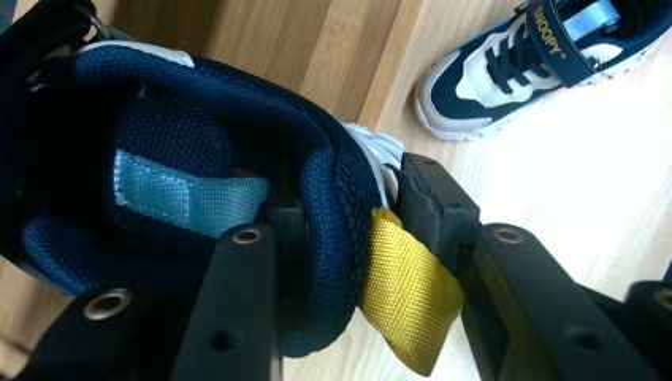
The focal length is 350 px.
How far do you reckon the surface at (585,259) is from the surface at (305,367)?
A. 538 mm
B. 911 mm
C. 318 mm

C

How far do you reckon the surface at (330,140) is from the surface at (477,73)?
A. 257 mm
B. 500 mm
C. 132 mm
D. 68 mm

A

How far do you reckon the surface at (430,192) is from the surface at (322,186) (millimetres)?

28 mm

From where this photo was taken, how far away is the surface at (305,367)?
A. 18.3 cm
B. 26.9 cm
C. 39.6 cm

C

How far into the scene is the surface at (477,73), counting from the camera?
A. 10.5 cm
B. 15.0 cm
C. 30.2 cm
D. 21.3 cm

C

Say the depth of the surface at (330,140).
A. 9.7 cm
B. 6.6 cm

A

